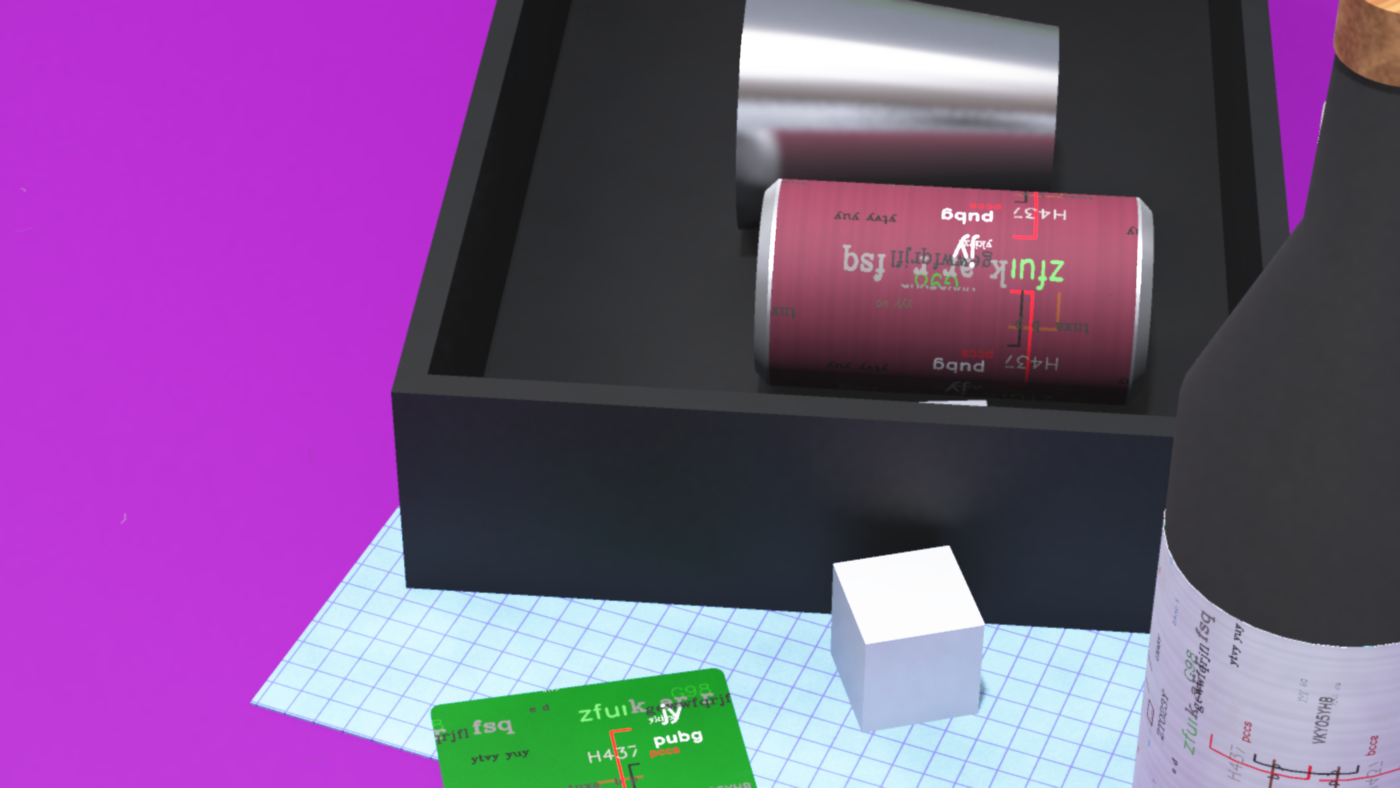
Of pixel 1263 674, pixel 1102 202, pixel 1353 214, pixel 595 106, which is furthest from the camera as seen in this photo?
pixel 595 106

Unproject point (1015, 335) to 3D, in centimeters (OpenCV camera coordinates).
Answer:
(9.7, -1.8, 98.1)

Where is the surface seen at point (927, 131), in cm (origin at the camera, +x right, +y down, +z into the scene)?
(7.4, -8.6, 104.1)

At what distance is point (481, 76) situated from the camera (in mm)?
1039

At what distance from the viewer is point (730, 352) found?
1.041 metres

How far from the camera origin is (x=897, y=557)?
91.4 centimetres

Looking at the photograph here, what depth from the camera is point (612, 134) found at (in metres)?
1.142

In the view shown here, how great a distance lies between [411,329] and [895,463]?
14.8 centimetres

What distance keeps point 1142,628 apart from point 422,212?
1.032 feet

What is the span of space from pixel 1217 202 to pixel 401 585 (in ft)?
1.097

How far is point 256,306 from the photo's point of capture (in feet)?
3.502

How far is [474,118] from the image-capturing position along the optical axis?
102.0cm

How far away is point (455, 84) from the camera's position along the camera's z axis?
117.5cm

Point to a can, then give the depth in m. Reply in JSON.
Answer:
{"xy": [953, 291], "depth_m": 0.979}

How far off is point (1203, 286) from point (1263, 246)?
106mm

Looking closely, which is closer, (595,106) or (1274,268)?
(1274,268)

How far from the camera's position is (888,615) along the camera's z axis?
35.21 inches

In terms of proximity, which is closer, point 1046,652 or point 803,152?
point 1046,652
